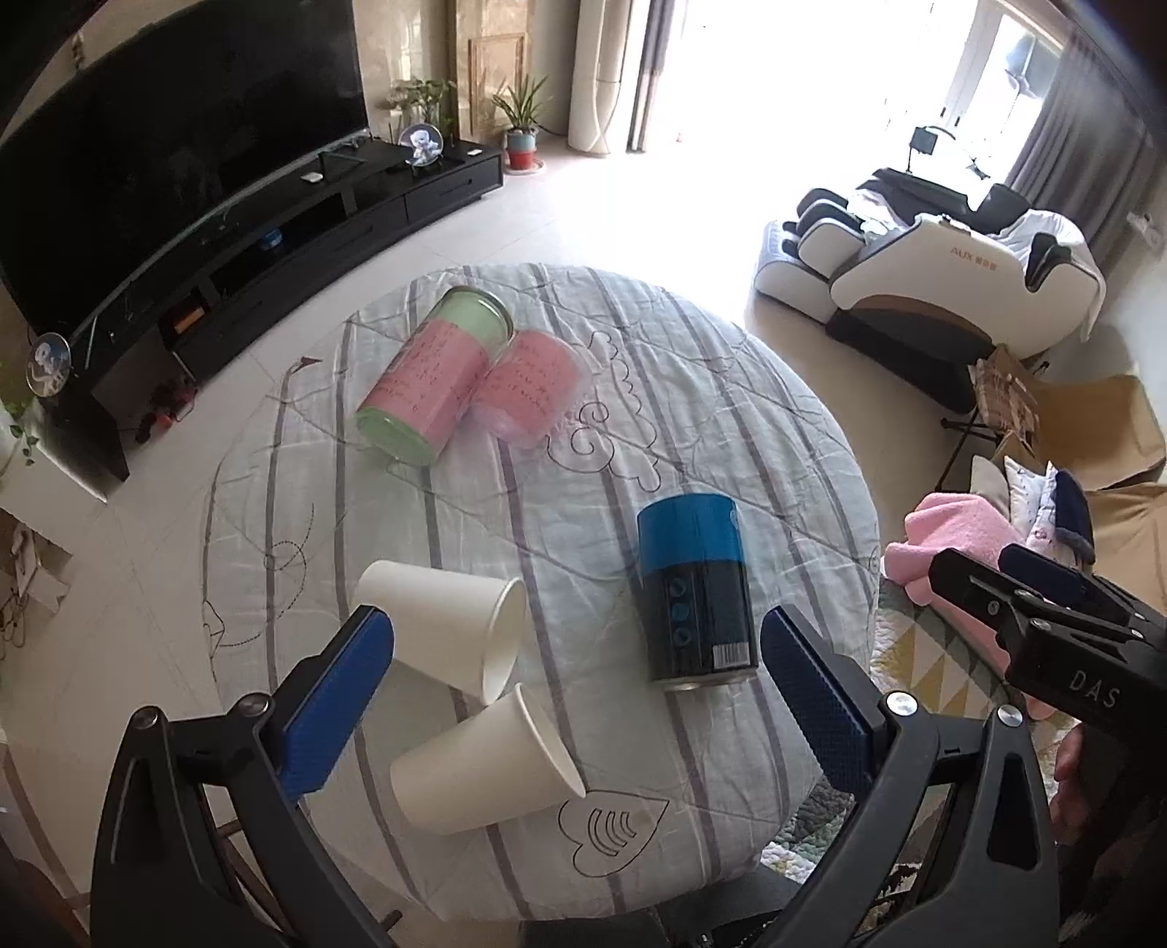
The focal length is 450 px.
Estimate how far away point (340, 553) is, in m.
0.285
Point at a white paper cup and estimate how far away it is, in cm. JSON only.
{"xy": [504, 765], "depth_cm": 18.2}
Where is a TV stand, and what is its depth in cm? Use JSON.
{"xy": [261, 258], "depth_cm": 117.3}
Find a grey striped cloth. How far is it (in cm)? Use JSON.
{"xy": [694, 778], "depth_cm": 23.4}
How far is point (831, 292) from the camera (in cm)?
136.2
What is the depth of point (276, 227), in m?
1.094
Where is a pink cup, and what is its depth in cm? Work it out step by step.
Position in the image: (540, 376)
Edges: (495, 365), (564, 412)
Size in the image = √((564 - 495)² + (412 - 365)²) = 83 px
Actual size ≈ 5.9 cm
Distance from the camera = focal length × actual size / size in the image = 450 × 5.9 / 83 = 32.0 cm
